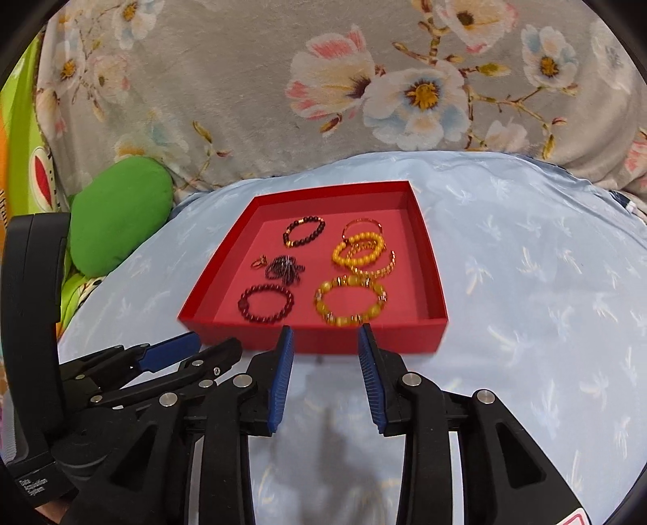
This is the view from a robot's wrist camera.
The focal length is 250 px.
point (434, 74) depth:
32 cm.
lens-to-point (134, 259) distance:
42 cm.
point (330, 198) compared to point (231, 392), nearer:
Point (231, 392).
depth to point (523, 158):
39 cm.
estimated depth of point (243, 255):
34 cm.
